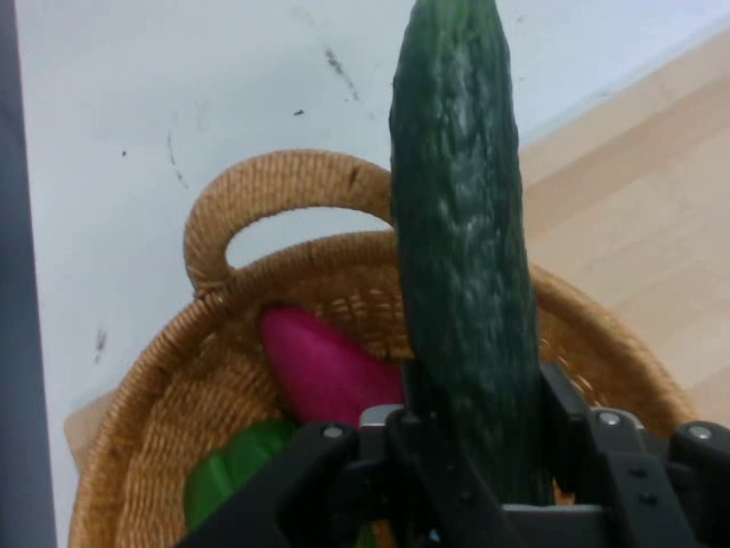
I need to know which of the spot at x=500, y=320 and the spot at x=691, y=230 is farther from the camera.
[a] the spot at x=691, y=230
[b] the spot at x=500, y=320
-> a
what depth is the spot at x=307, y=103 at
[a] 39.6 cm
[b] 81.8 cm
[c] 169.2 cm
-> a
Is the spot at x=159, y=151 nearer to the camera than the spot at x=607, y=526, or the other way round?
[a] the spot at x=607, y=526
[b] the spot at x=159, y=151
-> a
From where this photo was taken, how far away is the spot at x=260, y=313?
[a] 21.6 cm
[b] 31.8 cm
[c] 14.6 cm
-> b
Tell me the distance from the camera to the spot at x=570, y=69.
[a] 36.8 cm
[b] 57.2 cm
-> a
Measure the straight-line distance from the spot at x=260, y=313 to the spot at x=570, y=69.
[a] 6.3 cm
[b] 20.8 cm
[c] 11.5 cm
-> b
